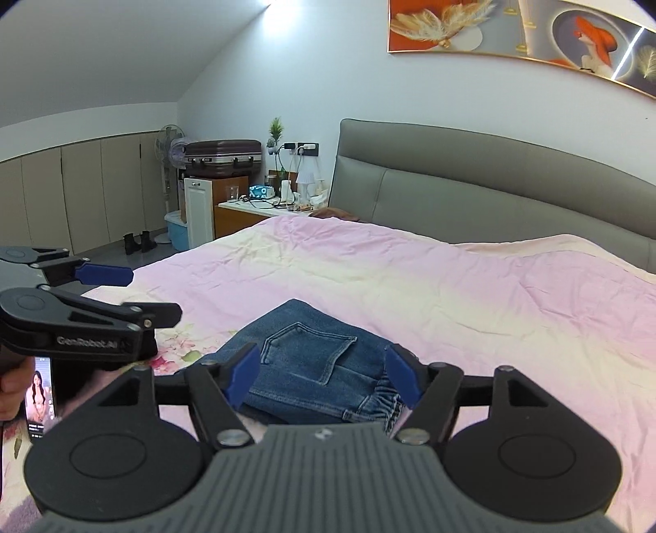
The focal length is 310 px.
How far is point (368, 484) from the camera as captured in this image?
44mm

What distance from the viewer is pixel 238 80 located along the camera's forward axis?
2.21 metres

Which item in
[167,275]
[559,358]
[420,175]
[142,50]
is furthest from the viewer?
[142,50]

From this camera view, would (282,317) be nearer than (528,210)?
Yes

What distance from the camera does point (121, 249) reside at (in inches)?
115.22

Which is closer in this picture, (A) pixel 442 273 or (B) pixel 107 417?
(B) pixel 107 417

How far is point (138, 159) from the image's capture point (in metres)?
2.84

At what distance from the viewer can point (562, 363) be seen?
51.9 centimetres

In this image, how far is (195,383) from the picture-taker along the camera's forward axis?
7.8 cm

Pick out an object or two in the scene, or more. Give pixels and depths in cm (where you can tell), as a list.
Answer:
- phone (39,394)
- cluttered nightstand (263,205): 196.7 cm

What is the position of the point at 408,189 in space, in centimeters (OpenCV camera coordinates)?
(37.9, -42.4, 139.7)

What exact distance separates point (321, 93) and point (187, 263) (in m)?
1.51

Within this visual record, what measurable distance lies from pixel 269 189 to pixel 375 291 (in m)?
1.63

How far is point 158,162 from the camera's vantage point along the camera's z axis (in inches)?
119.11

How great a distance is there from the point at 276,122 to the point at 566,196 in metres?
1.98

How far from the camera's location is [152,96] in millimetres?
2587

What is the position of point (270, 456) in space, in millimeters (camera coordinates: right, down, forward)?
(-11, 34, 50)

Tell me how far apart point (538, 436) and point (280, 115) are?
2.40 m
